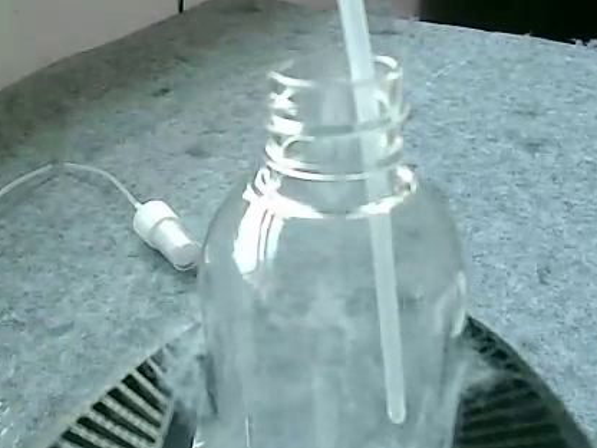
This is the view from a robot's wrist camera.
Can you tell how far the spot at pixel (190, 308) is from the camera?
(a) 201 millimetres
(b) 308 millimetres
b
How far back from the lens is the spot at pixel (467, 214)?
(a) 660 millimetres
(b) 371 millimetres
b
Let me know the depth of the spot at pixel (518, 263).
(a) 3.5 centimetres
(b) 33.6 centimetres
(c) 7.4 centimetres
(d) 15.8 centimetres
b
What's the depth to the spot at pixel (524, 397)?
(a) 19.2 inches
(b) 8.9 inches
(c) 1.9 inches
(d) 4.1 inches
d
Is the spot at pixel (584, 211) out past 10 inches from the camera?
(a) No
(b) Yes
b
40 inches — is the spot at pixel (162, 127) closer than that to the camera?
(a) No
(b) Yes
b
